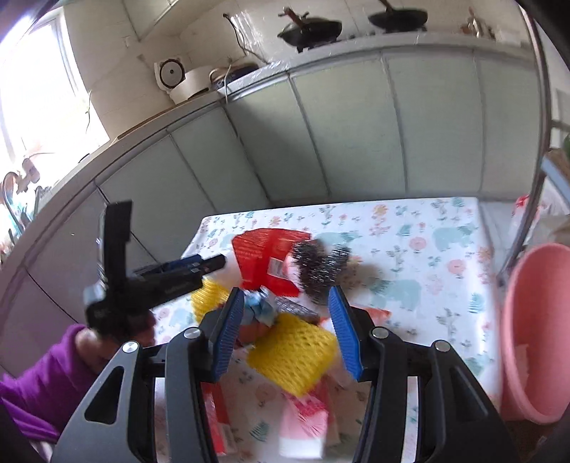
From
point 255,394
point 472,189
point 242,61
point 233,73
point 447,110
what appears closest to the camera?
point 255,394

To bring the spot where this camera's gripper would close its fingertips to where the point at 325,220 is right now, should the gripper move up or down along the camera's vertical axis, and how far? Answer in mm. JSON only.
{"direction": "up", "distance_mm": 59}

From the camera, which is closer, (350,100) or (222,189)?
(350,100)

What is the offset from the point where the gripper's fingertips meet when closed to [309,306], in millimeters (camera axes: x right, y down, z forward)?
(24, 43, 105)

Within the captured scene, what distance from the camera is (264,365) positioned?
0.153 metres

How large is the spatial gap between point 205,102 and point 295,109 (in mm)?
411

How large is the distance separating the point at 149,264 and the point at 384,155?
102.4 cm

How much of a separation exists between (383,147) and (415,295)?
810 millimetres

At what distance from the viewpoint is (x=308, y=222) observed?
34.2 centimetres

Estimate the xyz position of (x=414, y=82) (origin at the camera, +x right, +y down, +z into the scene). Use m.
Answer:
(0.478, -0.568, 0.561)

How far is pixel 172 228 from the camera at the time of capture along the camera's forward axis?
741 mm

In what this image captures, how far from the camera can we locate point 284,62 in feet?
2.230

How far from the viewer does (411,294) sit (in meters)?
0.200

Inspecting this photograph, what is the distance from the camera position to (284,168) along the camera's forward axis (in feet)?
3.599

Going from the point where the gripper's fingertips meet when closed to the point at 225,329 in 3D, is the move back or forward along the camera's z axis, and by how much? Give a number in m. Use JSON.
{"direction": "back", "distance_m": 0.044}

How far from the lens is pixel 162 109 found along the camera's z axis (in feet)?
3.646

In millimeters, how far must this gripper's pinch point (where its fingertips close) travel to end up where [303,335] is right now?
53

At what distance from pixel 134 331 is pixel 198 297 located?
0.120m

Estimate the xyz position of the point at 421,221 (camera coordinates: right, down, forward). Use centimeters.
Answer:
(18.2, -1.9, 25.6)

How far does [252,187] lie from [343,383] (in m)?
1.100

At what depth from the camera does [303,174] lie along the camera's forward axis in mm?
1081

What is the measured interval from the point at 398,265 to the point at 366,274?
4.1cm

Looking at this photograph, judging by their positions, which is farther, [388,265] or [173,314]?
[173,314]

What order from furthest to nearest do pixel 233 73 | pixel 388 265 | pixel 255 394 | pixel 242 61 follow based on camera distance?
1. pixel 242 61
2. pixel 233 73
3. pixel 388 265
4. pixel 255 394

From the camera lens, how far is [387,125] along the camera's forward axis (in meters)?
0.742

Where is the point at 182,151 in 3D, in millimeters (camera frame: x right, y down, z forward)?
(-411, -331, 758)

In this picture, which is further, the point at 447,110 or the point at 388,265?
the point at 447,110
